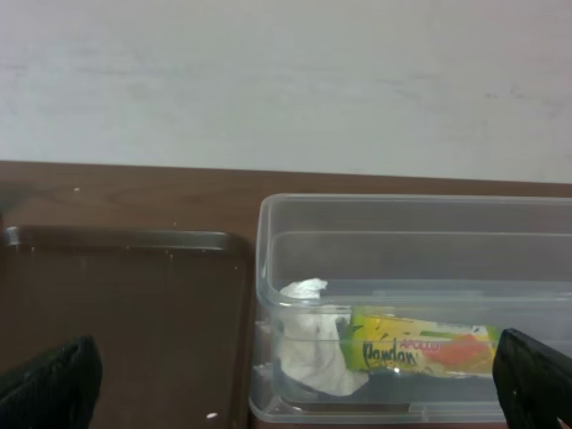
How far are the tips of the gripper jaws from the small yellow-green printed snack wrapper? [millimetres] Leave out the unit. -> 230
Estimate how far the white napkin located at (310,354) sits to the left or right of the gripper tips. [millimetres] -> right 14
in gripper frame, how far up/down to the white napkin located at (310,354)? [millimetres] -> down 126
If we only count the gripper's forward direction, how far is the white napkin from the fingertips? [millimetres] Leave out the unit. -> 141
